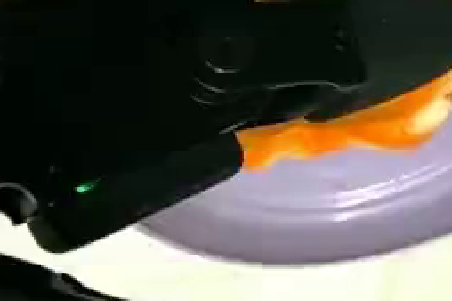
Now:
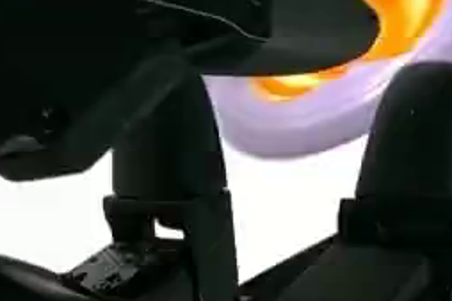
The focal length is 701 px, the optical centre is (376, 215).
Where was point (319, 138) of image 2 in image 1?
[285, 247]
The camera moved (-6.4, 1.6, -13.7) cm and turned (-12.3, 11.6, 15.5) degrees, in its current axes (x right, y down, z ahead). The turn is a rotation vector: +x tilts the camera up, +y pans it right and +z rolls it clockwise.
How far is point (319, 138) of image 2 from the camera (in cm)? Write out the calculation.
In image 1: (285, 247)
Lens distortion: small
Corrected for the turn = (285, 247) rotated by (12.3, -11.6, -15.5) degrees = (126, 139)
Parallax in x = 126 - 319 = -193 px
Pixels from centre = 126 - 376 = -250 px
Depth = (focal length * move right - pixels from centre * move ahead) / parallax = (701 * (-6.4) - (-250) * (-13.7)) / (-193) = (-4486.4 - 3425) / (-193) = -7911.4 / (-193) = 41.0 cm
